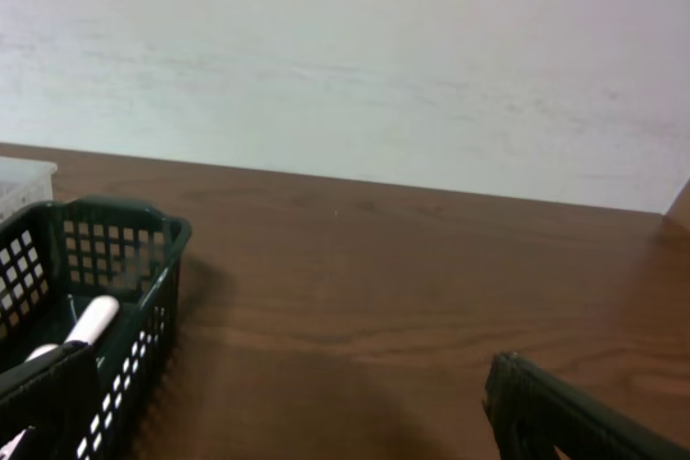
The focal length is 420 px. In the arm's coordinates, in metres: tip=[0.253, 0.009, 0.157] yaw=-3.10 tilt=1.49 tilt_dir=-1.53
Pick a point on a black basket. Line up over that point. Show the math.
Black basket: pixel (76, 251)
Going straight down, the gripper lands: below the picture
Offset right in the picture ≈ -0.170 m
Offset up in the picture ≈ 0.215 m
Picture right, in the arm's axes = (cos(yaw), sin(yaw)) = (cos(-3.10), sin(-3.10)) = (-0.999, -0.042)
Picture up, in the arm's axes = (-sin(yaw), cos(yaw)) = (0.042, -0.999)
Move = offset right · picture right + offset up · picture up = -0.170 · (-0.999, -0.042) + 0.215 · (0.042, -0.999) = (0.179, -0.208) m
Target = tip + move = (0.253, 0.009) + (0.179, -0.208) = (0.432, -0.199) m
Distance to move = √(0.179² + (-0.208)²) = 0.274 m
Already lined up (within 0.02 m)? 0.274 ≥ 0.02, so no
